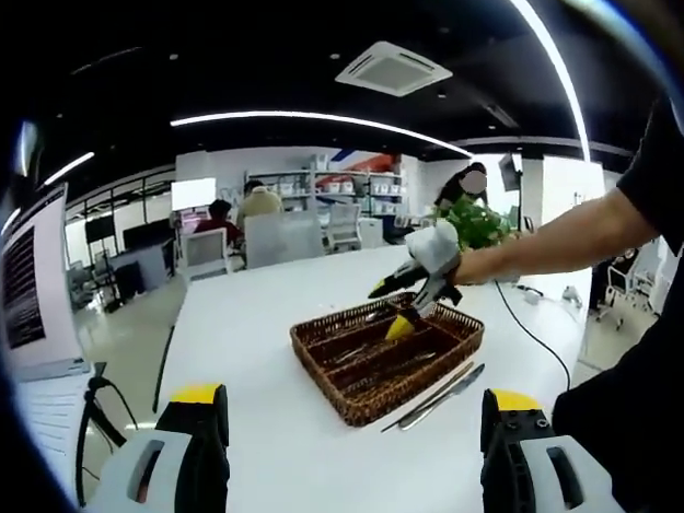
What's the length of the vector from point (x=306, y=193) to point (x=452, y=171)? I need it in meters. Leave out the unit. -> 3.78
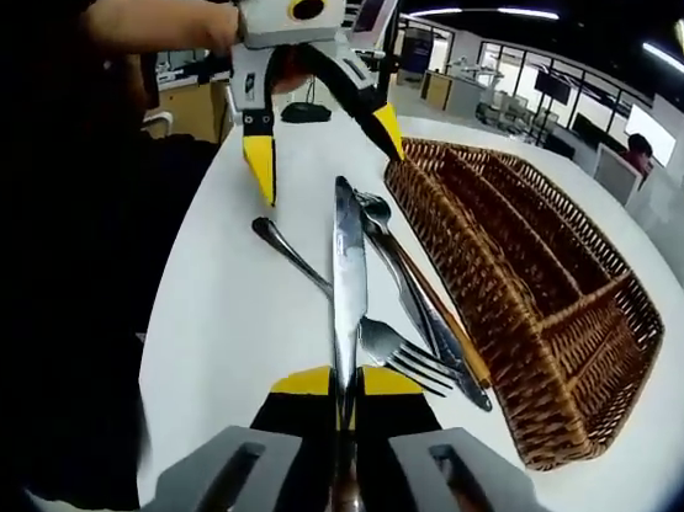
What's the length of the vector from point (x=524, y=65) to point (x=139, y=372)? I need it in meters. Leave out the unit. -> 6.58
